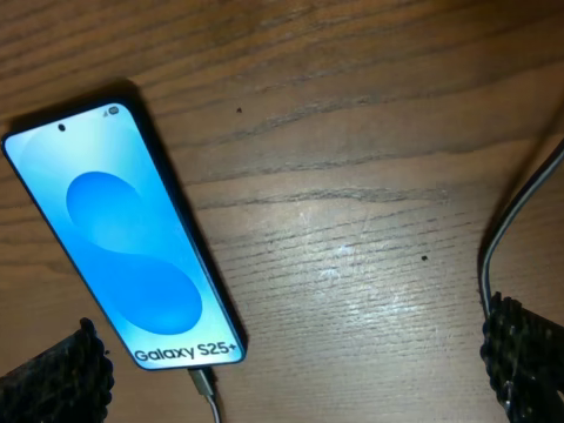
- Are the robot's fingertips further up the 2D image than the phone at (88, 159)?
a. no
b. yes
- a.
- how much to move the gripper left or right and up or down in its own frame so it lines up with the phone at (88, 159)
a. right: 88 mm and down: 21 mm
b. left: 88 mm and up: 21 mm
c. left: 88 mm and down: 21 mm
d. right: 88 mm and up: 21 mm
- b.
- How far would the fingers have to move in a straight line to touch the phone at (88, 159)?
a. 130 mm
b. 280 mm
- a.
